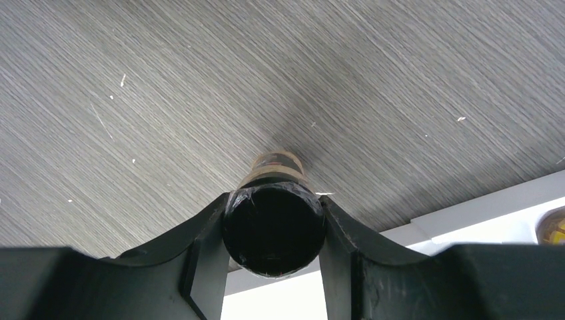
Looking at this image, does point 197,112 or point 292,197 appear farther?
point 197,112

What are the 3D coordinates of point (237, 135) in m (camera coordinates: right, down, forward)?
(-0.034, -0.023, 0.235)

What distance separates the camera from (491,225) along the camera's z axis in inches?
7.46

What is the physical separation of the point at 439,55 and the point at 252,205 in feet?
0.63

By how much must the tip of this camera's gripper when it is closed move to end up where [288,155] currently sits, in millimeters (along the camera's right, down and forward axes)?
(10, -24, 64)

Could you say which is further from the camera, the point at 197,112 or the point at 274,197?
the point at 197,112

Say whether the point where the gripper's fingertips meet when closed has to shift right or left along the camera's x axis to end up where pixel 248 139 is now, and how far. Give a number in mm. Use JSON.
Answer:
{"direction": "left", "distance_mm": 21}

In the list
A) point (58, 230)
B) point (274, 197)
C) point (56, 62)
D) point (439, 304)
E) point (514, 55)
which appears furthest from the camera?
point (58, 230)

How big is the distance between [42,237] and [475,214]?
0.37 metres

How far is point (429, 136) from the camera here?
22.3 cm

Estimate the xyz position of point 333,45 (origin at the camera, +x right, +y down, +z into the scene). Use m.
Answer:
(0.042, -0.090, 0.220)

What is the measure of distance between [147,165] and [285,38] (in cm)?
15.5

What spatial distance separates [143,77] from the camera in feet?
0.77

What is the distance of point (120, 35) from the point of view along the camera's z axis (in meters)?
0.23

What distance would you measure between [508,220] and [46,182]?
367 mm

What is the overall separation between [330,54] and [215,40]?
0.09 meters

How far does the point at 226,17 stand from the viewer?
0.22m

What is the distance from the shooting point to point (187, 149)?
0.24m

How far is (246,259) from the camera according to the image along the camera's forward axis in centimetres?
11.2

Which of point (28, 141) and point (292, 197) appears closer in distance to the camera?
point (292, 197)

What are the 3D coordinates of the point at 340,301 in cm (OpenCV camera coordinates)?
(1.8, 4.1, 8.5)

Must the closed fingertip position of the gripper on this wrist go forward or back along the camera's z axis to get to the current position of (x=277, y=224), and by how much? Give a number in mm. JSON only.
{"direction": "back", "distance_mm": 39}

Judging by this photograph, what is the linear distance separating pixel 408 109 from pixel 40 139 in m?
0.31

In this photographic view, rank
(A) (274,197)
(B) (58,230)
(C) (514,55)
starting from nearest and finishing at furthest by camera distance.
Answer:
(A) (274,197)
(C) (514,55)
(B) (58,230)

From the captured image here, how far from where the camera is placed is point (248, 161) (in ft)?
0.78

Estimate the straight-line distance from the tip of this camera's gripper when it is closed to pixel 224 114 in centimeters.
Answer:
11.1

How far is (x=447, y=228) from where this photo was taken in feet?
0.65
